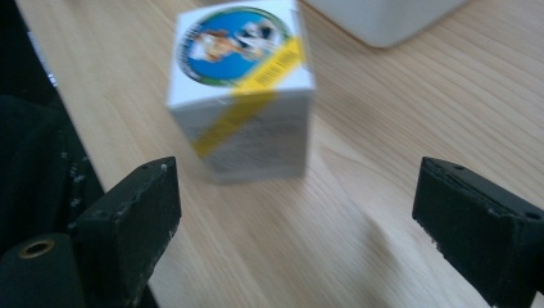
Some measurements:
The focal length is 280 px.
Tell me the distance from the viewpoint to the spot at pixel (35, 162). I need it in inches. The range from the camera to the spot at pixel (35, 162) is 7.8 inches.
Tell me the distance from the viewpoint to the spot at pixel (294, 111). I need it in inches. The range from the camera to the spot at pixel (294, 111) is 3.8 inches.
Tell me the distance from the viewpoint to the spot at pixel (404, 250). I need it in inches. The range from the camera to the spot at pixel (404, 250) is 4.7 inches.
